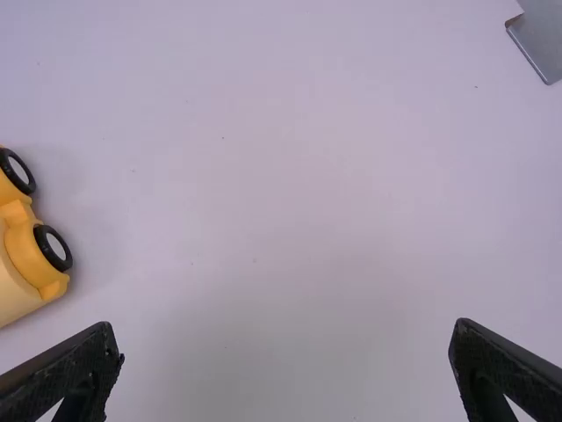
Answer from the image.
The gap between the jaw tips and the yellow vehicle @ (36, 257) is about 13 centimetres.
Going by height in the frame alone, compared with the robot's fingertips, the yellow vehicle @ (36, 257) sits higher.
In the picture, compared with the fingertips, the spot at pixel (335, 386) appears lower.
